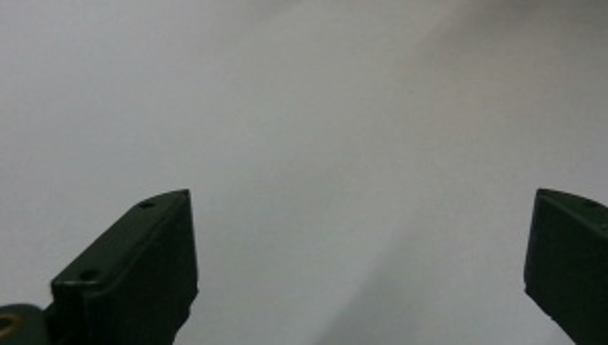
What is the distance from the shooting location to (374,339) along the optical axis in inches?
6.04

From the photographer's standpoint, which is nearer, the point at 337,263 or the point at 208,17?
the point at 337,263

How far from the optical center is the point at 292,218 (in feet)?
0.618

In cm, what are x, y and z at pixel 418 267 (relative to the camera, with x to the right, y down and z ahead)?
(4.4, 3.7, 17.0)

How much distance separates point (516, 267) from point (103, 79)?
0.232m

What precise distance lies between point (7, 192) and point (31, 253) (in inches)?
1.60

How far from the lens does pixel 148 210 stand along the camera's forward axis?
0.291ft

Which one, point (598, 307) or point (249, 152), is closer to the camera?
point (598, 307)

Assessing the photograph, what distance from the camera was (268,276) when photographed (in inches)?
6.78

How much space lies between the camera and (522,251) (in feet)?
0.561

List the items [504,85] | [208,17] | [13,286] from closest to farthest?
1. [13,286]
2. [504,85]
3. [208,17]

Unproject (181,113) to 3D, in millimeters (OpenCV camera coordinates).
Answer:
(-63, -30, 234)

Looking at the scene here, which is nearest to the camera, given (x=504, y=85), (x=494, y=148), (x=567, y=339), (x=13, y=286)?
(x=567, y=339)

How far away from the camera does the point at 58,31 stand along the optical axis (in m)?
0.289

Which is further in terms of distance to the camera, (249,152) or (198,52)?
(198,52)

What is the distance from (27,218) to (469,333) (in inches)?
7.37

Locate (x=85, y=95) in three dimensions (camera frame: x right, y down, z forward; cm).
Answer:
(-11.8, -4.2, 24.8)

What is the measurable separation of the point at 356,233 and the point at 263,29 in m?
0.155

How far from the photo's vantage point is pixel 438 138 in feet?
0.695

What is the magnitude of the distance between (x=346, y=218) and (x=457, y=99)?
0.094 m

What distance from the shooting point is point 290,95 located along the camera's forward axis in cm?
23.8

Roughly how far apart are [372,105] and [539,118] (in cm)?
8.3

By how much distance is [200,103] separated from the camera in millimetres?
237
